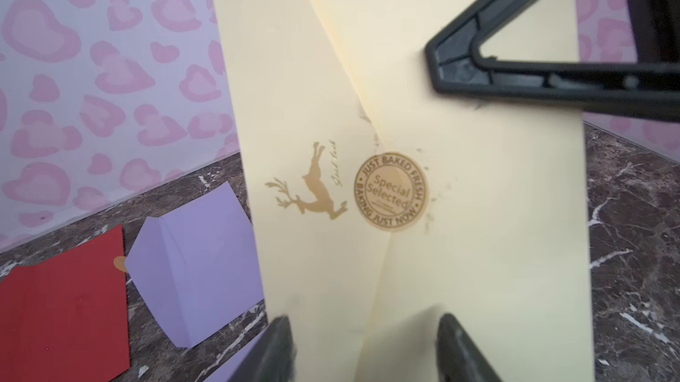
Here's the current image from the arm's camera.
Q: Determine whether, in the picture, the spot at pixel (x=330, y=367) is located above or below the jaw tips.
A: Below.
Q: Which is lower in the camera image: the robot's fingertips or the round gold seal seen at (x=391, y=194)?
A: The robot's fingertips.
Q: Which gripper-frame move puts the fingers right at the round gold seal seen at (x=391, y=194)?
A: 0.009 m to the right, 0.034 m up, 0.020 m forward.
